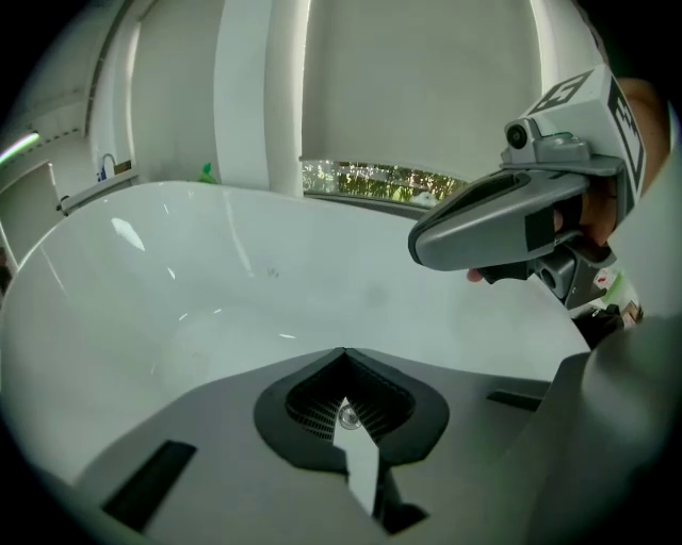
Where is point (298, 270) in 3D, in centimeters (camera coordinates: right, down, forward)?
(-10.9, -0.4, 39.9)

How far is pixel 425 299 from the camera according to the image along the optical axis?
1.100 feet

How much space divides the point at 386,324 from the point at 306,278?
0.23m

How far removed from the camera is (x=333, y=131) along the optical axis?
1.263 feet

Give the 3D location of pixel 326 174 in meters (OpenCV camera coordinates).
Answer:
(-0.063, -0.409, 0.605)

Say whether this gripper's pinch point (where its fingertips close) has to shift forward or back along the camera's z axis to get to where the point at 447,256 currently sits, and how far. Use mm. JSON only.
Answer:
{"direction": "back", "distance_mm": 36}

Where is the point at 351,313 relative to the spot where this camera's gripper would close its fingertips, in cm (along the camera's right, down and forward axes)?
(1.6, 5.2, 29.6)

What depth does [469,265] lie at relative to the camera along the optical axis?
7.1 cm

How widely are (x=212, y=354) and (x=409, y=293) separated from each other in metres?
0.62

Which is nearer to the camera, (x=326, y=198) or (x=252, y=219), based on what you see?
(x=252, y=219)

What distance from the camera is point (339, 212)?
32.1 cm

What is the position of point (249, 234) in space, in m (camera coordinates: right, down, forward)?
(-0.240, -0.099, 0.382)

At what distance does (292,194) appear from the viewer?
1.598ft

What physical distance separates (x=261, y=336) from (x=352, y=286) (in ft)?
1.14

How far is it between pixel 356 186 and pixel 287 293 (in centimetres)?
50.4

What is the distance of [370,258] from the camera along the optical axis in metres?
0.34

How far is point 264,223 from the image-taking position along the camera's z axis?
0.36 meters

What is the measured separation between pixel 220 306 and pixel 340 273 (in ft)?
1.61

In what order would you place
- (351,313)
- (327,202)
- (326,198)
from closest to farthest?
(327,202) < (351,313) < (326,198)

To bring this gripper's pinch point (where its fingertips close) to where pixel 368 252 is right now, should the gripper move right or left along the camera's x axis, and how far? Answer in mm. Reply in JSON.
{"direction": "right", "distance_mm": 48}

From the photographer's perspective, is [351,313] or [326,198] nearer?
[351,313]

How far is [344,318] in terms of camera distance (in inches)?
16.37

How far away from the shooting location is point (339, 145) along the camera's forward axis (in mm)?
406

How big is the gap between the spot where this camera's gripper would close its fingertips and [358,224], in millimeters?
265

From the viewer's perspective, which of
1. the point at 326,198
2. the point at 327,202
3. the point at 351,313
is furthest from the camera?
the point at 326,198

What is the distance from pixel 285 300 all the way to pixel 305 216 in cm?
24.5
